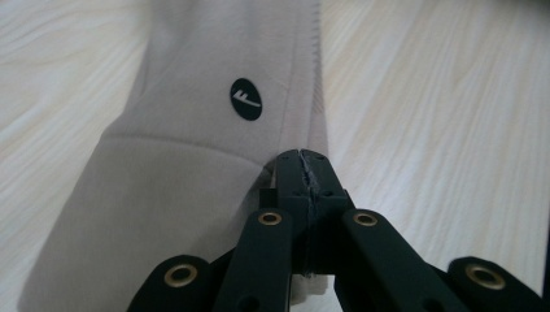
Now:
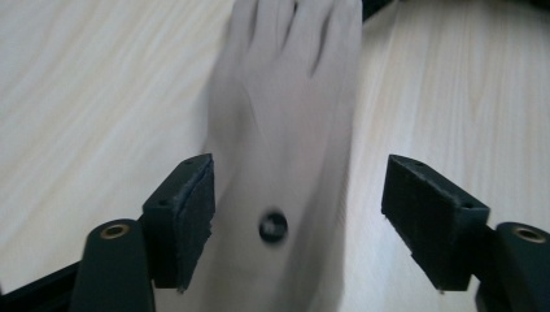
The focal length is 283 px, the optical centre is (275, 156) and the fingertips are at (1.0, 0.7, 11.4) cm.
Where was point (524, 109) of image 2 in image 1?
[514, 94]
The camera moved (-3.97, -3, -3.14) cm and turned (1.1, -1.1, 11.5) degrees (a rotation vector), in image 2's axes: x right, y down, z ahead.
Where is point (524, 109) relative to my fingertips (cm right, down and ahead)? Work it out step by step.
In image 1: (514, 94)
Lens distortion: small
Corrected for the turn = (514, 94) rotated by (-1.1, 1.1, -11.5) degrees = (505, 51)
Disparity in y = 51 - 109 = -58 px
Pixels from centre = 51 - 156 = -105 px
Depth = (focal length · move down - pixels from centre · move ahead) / disparity = (283 · (-3) - (-105) · (-3.14)) / (-58) = (-849 - 329.7) / (-58) = -1178.7 / (-58) = 20.3 cm
Right of the camera ≈ 18.1 cm
Down from the camera ≈ -3.4 cm
Offset = (right, down, depth) - fingertips = (18.1, -3.4, 20.3) - (1.0, 0.7, 11.4) = (17.1, -4.1, 8.9) cm
Would closing now pinch that exact spot? no
